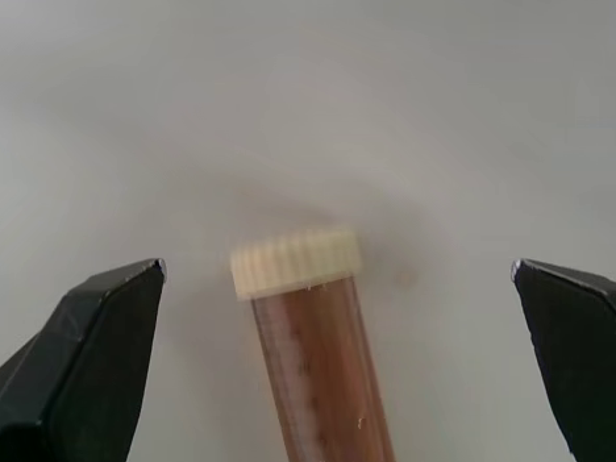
<question>Depth reading at the pale yellow cap located at <296, 259>?</question>
<answer>12.2 centimeters</answer>
<question>Depth reading at the point at <319, 344>?</question>
<answer>12.2 centimeters</answer>
<question>Depth reading at the brownish-orange tube located at <320, 395>?</question>
<answer>12.4 centimeters</answer>
<question>Depth reading at the point at <98, 282>?</question>
<answer>8.1 centimeters</answer>
<question>Depth reading at the point at <281, 354>?</question>
<answer>12.4 centimeters</answer>
